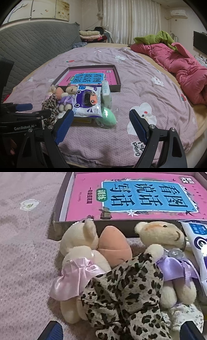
The camera is separated from the spot at [199, 173] by 378 millimetres.
As for the spot at [131, 191] and the spot at [113, 215], the farther away is the spot at [131, 191].
Measured from the camera, the farther of the spot at [39, 280] and the spot at [48, 193] is the spot at [48, 193].
Seen from the camera, the spot at [31, 199] lies at a depth of 330 millimetres.
A straight line from the spot at [96, 209] to the spot at [31, 199] would be 132 millimetres long.
The z-distance from the camera to the spot at [96, 209] is 305 millimetres.
The spot at [113, 215] and the spot at [48, 193] sit about 145 millimetres from each other.
A straight line from the spot at [39, 280] to the spot at [199, 173] would be 412 millimetres long.
